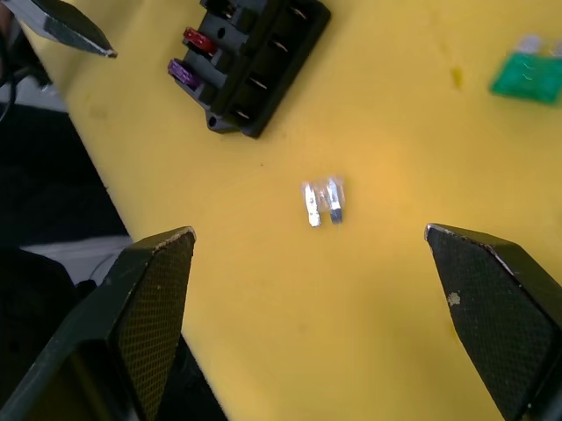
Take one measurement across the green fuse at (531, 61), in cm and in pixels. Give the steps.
True span ~ 1.9 cm
Edge pixels: (524, 98), (536, 36)
Span in pixels = sqrt((536 - 524)**2 + (98 - 36)**2) = 63 px
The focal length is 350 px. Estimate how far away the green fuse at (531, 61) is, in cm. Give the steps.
Depth = focal length * true span / span in pixels = 350 * 1.9 / 63 = 10.6 cm
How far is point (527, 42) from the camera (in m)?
0.104
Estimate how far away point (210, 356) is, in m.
0.170
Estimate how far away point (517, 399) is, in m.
0.066
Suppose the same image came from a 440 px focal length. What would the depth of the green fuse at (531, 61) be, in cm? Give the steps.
Depth = focal length * true span / span in pixels = 440 * 1.9 / 63 = 13.3 cm
